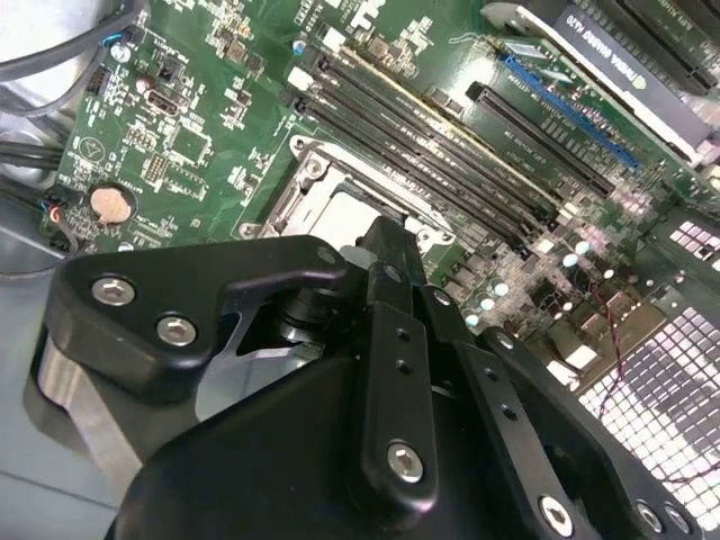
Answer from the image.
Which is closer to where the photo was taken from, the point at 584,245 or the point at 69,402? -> The point at 69,402.
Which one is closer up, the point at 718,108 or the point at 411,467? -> The point at 411,467.
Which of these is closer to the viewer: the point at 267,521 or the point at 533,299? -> The point at 267,521.
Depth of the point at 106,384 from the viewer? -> 6.8 cm.
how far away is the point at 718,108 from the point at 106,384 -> 28.4 cm.
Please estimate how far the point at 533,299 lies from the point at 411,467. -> 23.2 cm.
